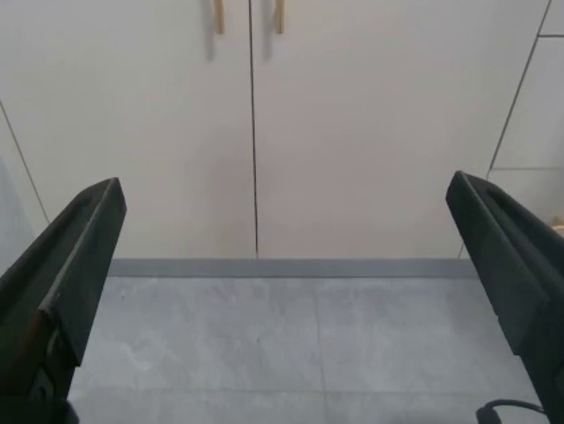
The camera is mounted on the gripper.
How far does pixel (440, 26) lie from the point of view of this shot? Depth: 64.4 cm.
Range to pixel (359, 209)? Close to 86.4 cm.
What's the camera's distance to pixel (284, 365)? Pixel (284, 365) sits about 86.4 cm away.
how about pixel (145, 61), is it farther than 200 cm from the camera no
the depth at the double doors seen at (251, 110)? That's 71.7 cm.
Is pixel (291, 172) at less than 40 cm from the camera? no
